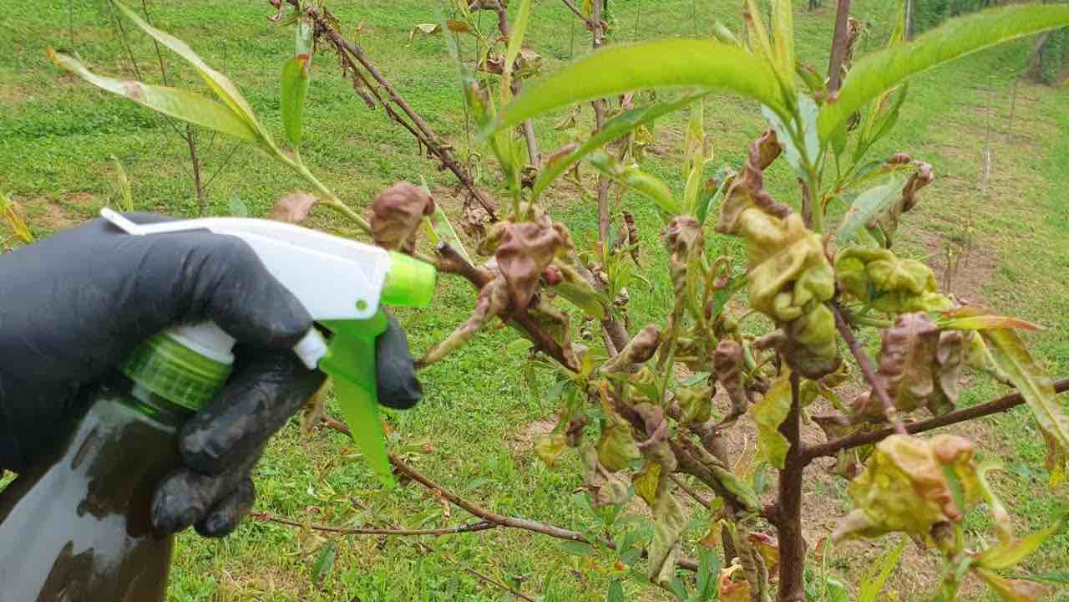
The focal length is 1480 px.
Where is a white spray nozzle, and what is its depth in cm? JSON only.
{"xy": [295, 267], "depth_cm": 51.1}
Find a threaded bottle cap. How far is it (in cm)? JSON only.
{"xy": [175, 372], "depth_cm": 52.2}
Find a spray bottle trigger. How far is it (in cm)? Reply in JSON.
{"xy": [359, 387], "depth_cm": 53.5}
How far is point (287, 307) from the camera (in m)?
0.50
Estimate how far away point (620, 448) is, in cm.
54.4
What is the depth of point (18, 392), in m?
0.54
